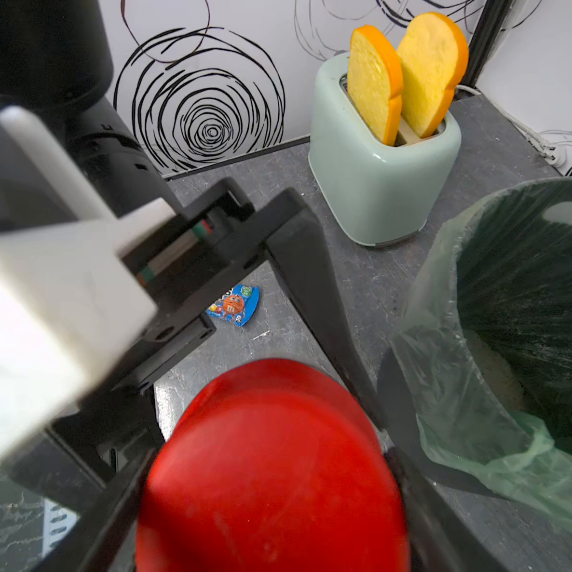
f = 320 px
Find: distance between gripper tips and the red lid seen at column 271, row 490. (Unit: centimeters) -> I'd put it at 2.4 cm.
